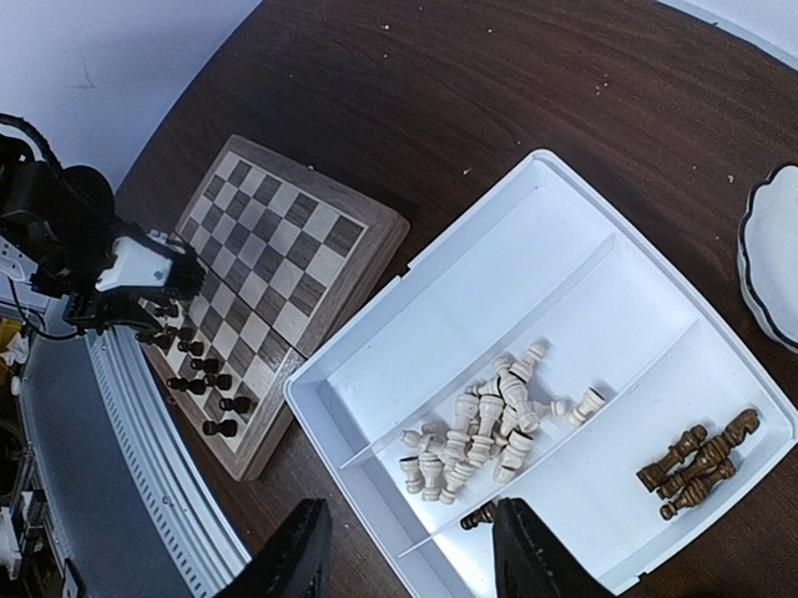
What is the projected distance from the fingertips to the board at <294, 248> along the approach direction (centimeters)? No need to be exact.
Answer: 30 cm
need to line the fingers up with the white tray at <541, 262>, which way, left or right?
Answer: Right
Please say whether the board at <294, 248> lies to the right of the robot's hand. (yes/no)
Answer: No
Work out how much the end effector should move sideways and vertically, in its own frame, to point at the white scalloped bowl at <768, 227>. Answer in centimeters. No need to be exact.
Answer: Right: 24 cm / up: 5 cm
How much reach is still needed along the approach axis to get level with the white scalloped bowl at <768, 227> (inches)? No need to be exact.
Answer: 6 in
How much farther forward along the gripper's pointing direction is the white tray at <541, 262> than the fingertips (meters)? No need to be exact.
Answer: 0.23 m
